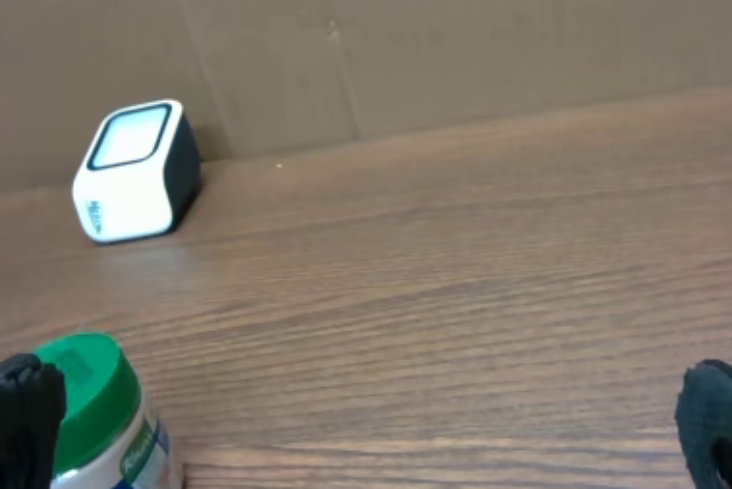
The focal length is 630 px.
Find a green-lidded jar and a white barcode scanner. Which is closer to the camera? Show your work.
Green-lidded jar: at (114, 464), depth ≈ 26.4 cm
White barcode scanner: at (138, 178), depth ≈ 55.0 cm
Compare the depths: 26.4 < 55.0
Answer: green-lidded jar
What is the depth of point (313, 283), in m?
0.446
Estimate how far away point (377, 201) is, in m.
0.533
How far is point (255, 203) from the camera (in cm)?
58.3
